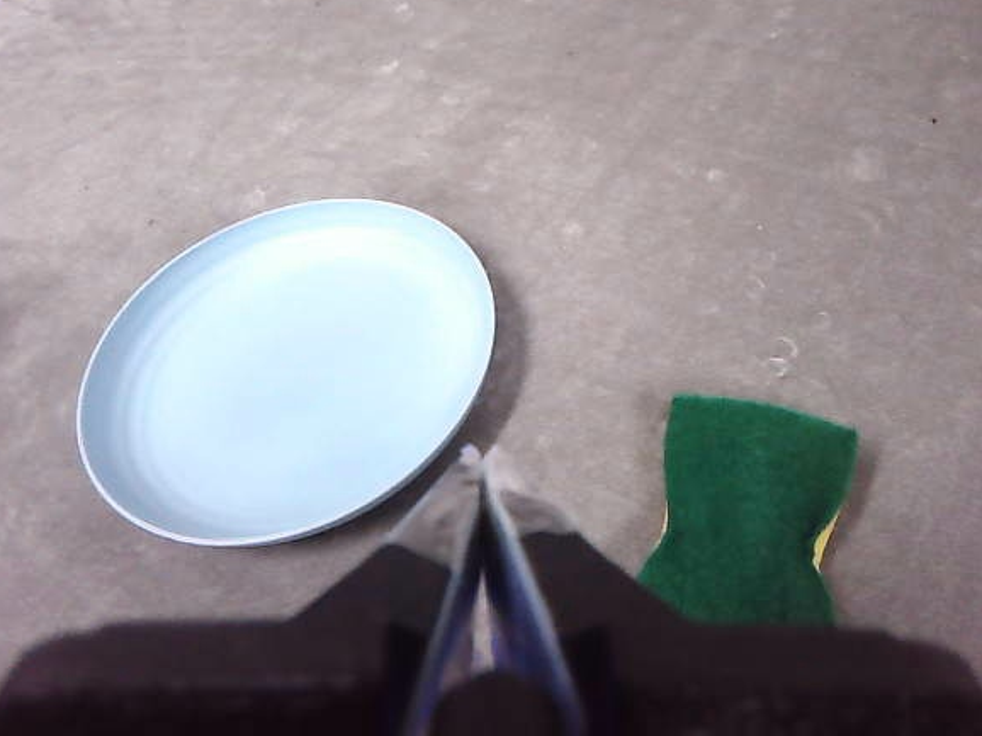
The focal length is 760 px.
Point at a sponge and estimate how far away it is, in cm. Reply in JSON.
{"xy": [760, 473], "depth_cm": 27.3}
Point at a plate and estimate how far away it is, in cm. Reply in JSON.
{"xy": [294, 366], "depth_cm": 37.9}
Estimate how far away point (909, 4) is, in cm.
49.1
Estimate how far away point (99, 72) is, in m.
0.612
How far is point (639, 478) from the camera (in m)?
0.316
